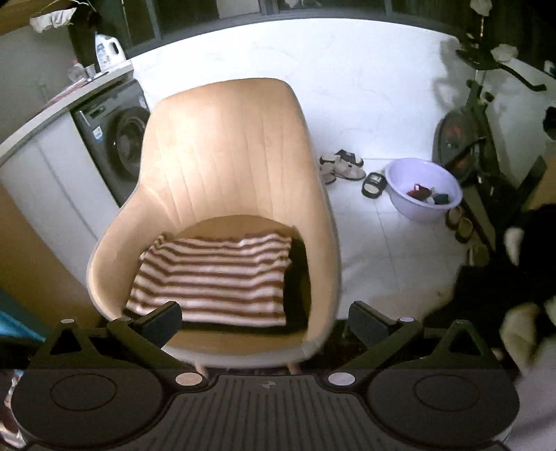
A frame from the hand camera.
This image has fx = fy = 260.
Is there a washing machine in this image?
Answer:
Yep.
Give the pixel coordinates of an exercise bike.
Answer:
<469, 139>
